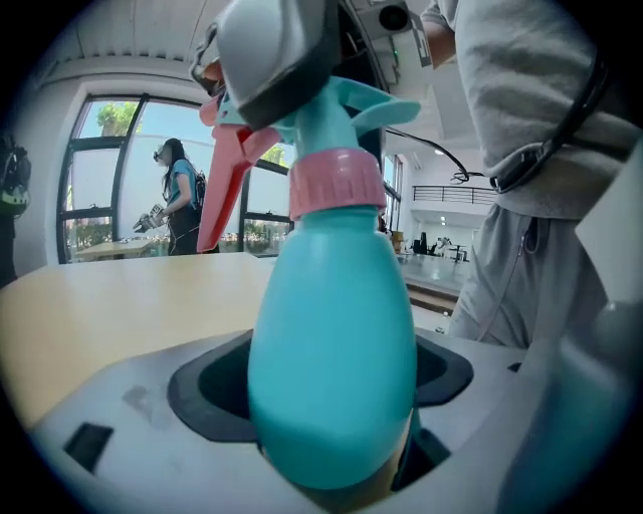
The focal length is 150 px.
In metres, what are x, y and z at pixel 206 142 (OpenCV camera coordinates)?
(-1.490, -1.459, 1.373)

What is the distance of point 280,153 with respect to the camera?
6.981 feet

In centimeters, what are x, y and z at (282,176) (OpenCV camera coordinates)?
(-65.8, -130.4, 226.2)

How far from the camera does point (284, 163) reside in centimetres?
222.2

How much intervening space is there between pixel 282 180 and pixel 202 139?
131.7 centimetres

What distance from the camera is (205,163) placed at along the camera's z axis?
145.3 centimetres

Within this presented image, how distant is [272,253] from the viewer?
2.484m

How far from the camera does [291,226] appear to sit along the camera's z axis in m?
2.600

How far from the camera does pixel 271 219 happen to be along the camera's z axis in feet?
7.555

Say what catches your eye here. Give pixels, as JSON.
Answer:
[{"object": "egg-shaped teal plastic spray bottle", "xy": [336, 300]}]

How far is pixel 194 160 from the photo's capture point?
4.415 ft

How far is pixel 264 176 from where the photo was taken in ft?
6.733
